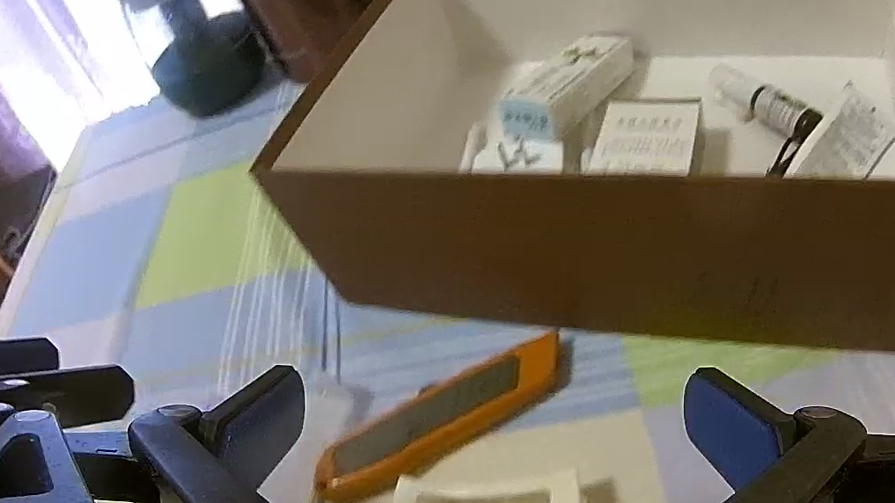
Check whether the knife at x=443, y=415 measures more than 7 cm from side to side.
No
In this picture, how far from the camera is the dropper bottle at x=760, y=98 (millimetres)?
388 mm
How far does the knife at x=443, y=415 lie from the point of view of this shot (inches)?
12.3 in
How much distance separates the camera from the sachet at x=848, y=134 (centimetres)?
35.1 cm
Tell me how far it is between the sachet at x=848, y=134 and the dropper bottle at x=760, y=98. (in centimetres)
6.2 cm
